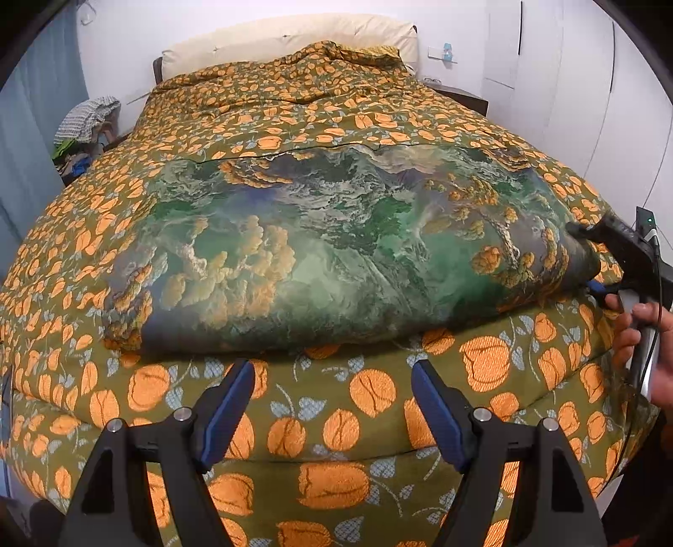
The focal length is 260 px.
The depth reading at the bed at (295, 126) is 55.3 cm.
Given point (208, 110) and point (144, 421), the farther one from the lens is point (208, 110).
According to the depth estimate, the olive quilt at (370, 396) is 17.4 cm from the camera.
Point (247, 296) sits 16.9 cm from the camera.
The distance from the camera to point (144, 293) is 16.9 cm.
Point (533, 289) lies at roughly 18.2 cm from the camera.
